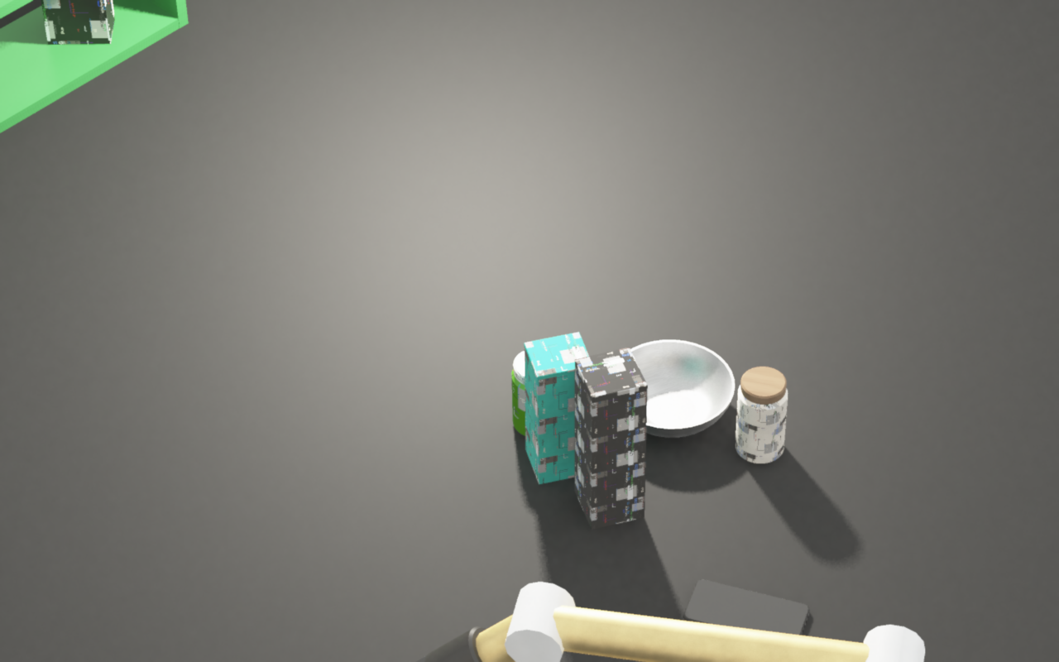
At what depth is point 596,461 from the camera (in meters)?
3.43

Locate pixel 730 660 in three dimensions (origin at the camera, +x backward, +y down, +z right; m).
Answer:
(-2.867, 0.337, 0.205)

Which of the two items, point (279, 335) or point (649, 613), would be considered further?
point (279, 335)

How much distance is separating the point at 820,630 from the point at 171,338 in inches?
38.73

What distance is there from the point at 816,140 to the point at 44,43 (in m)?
1.17

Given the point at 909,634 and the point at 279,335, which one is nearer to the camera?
the point at 909,634

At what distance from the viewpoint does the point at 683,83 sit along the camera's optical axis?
4.17 m

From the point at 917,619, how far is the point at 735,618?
0.22m

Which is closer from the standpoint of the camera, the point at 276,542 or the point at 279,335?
the point at 276,542

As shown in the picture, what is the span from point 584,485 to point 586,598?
15.1 centimetres

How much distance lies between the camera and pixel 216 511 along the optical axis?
3544 mm

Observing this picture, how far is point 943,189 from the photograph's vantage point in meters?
3.98

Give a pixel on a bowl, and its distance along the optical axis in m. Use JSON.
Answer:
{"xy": [683, 386], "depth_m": 3.690}

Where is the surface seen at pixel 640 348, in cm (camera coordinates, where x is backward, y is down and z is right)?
(-368.0, 2.3, 14.6)

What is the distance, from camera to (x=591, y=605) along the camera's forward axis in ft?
11.23

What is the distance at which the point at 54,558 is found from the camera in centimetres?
348.9

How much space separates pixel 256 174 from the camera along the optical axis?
4.03 m

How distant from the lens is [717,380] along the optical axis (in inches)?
144.36
